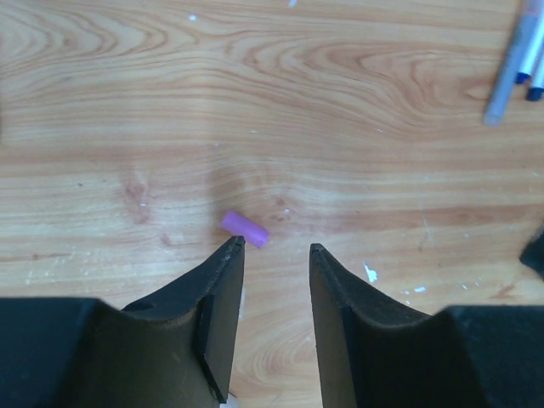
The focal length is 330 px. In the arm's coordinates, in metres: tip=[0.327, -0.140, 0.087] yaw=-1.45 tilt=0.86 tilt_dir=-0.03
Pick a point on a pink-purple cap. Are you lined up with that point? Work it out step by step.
Pink-purple cap: pixel (236, 224)
Spot straight below the gripper: (258, 231)
Error right in the image ≈ -0.015 m
Error up in the image ≈ 0.005 m
Image right, in the arm's axes = (cos(yaw), sin(yaw)) = (cos(-1.45), sin(-1.45)) = (0.121, -0.993)
Image up, in the arm's axes = (-sin(yaw), cos(yaw)) = (0.993, 0.121)
Move = error right × image right + error up × image up = -0.015 × (0.121, -0.993) + 0.005 × (0.993, 0.121) = (0.003, 0.015) m
Goal = tip + move = (0.327, -0.140) + (0.003, 0.015) = (0.330, -0.125) m
Length of the move = √(0.003² + 0.015²) = 0.015 m
Lined up (within 0.02 m)? 0.015 < 0.02, so yes
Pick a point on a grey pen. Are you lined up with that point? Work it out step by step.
Grey pen: pixel (528, 20)
Spot straight below the gripper: (258, 231)
Error right in the image ≈ 0.189 m
Error up in the image ≈ 0.154 m
Image right, in the arm's axes = (cos(yaw), sin(yaw)) = (cos(-1.45), sin(-1.45)) = (0.121, -0.993)
Image up, in the arm's axes = (-sin(yaw), cos(yaw)) = (0.993, 0.121)
Move = error right × image right + error up × image up = 0.189 × (0.121, -0.993) + 0.154 × (0.993, 0.121) = (0.176, -0.169) m
Goal = tip + move = (0.327, -0.140) + (0.176, -0.169) = (0.503, -0.309) m
Length of the move = √(0.176² + (-0.169)²) = 0.244 m
Lined up (within 0.02 m)? 0.244 ≥ 0.02, so no
